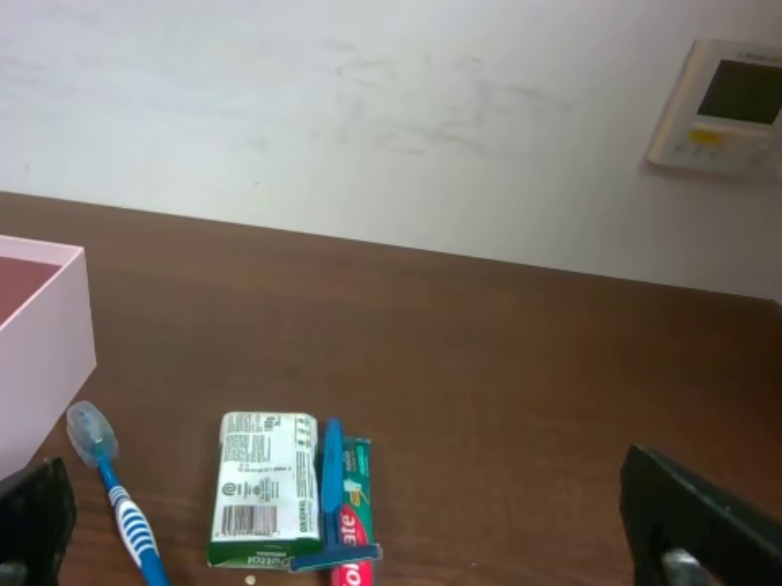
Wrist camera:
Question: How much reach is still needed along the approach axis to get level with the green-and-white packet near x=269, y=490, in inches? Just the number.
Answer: 4.9

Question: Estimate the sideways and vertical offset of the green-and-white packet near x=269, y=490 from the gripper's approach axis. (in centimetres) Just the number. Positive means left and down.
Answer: (2.8, 12.6)

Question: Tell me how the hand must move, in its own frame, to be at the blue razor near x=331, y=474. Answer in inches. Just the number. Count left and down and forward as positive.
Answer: (-0.1, 5.2, 5.6)

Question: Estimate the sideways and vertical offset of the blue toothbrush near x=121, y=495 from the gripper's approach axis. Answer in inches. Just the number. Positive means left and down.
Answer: (4.1, 5.3)

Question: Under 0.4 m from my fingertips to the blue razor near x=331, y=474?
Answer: yes

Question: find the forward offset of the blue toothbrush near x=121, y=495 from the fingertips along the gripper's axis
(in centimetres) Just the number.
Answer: 12.7

